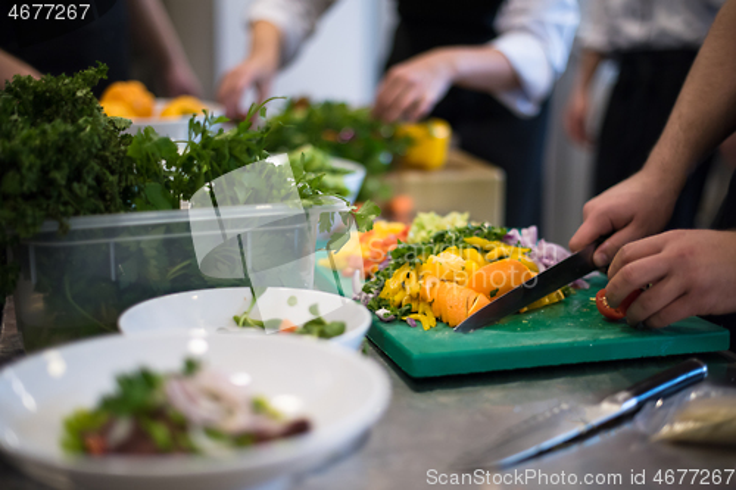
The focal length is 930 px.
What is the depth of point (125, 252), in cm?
79.9
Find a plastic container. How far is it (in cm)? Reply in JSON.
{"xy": [156, 262], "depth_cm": 81.8}
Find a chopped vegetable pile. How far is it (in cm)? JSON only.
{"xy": [174, 415], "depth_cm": 60.3}
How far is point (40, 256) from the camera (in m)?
0.781
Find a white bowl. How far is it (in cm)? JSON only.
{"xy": [236, 302], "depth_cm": 85.1}
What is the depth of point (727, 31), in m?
1.021
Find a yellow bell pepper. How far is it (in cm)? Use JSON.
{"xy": [426, 143], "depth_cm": 182.4}
